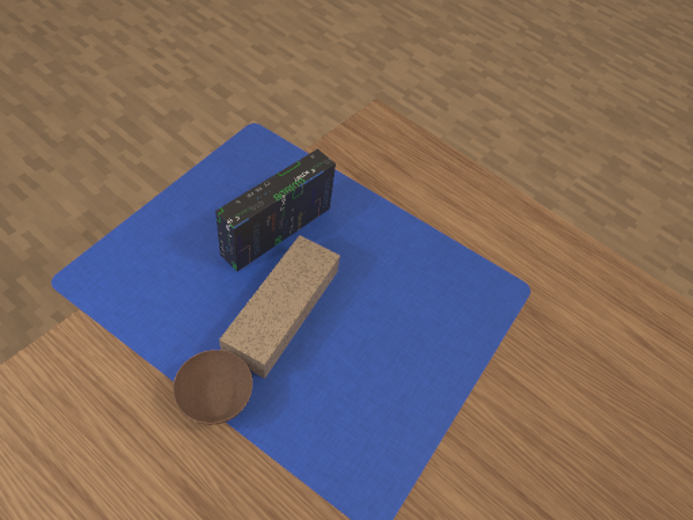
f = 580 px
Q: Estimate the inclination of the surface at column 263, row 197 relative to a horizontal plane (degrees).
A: 0
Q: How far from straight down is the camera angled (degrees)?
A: 36
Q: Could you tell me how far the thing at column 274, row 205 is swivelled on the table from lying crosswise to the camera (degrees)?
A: 45
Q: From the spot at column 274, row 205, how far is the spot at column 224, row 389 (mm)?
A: 232
